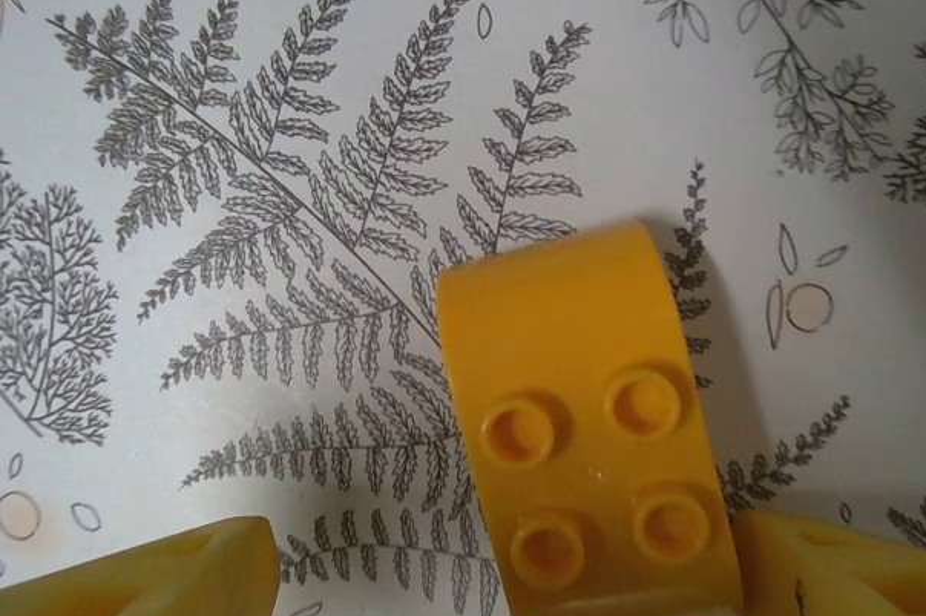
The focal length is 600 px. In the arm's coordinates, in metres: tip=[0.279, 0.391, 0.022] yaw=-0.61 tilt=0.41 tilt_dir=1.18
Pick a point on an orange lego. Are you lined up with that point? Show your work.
Orange lego: pixel (583, 422)
Going straight down, the gripper lands at: (502, 541)
Error right in the picture ≈ 0.012 m
Error up in the picture ≈ 0.022 m
Picture right, in the arm's axes = (cos(yaw), sin(yaw)) = (cos(-0.61), sin(-0.61)) = (0.820, -0.573)
Picture up, in the arm's axes = (-sin(yaw), cos(yaw)) = (0.573, 0.820)
Move = error right × picture right + error up × picture up = 0.012 × (0.820, -0.573) + 0.022 × (0.573, 0.820) = (0.022, 0.011) m
Target = tip + move = (0.279, 0.391) + (0.022, 0.011) = (0.301, 0.402) m
Length of the move = √(0.022² + 0.011²) = 0.025 m
Lined up (within 0.02 m)? 0.025 ≥ 0.02, so no
